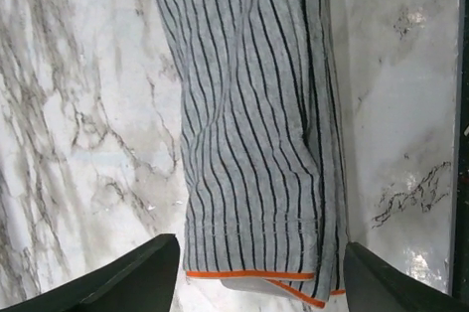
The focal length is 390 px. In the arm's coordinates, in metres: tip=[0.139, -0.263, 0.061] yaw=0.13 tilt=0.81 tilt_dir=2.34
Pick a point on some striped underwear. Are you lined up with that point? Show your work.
Striped underwear: at (247, 21)
Where the gripper would land if lowered straight down: (296, 227)
Error right in the image ≈ -0.026 m
Error up in the image ≈ 0.090 m
Image right, in the arm's axes = (cos(yaw), sin(yaw)) = (cos(0.13), sin(0.13)) = (0.992, 0.130)
Image up, in the arm's axes = (-sin(yaw), cos(yaw)) = (-0.130, 0.992)
Move = error right × image right + error up × image up = -0.026 × (0.992, 0.130) + 0.090 × (-0.130, 0.992) = (-0.037, 0.086) m
New position = tip + move = (0.139, -0.263) + (-0.037, 0.086) = (0.102, -0.177) m
Distance to move = √((-0.037)² + 0.086²) = 0.094 m
Lined up (within 0.02 m)? 0.094 ≥ 0.02, so no
